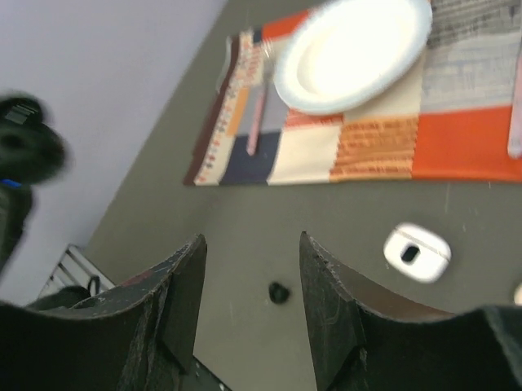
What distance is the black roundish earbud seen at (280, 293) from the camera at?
roughly 36 cm
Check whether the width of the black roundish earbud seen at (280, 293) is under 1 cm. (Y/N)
N
